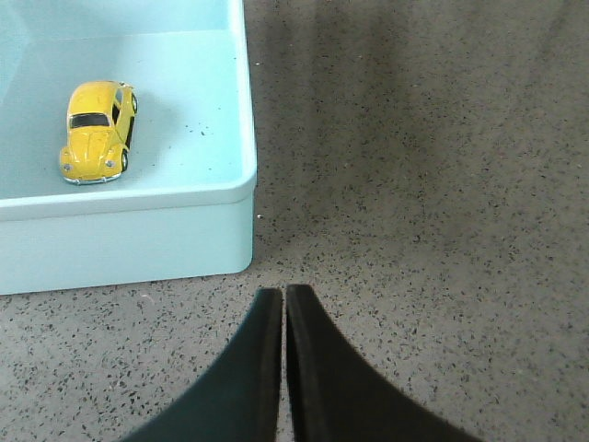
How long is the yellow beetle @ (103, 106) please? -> 8.5 centimeters
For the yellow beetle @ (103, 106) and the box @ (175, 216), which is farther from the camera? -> The yellow beetle
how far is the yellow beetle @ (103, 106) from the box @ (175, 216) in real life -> 16.4 centimeters
